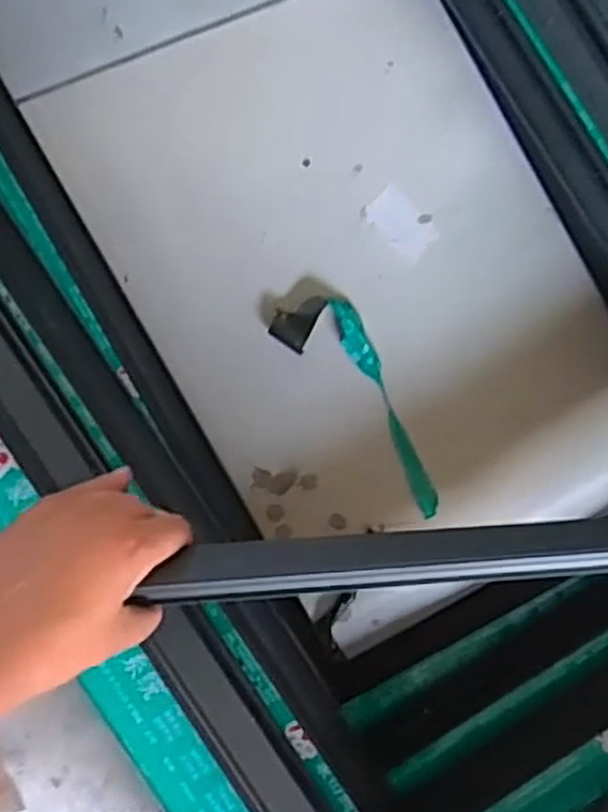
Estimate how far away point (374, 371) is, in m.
0.856
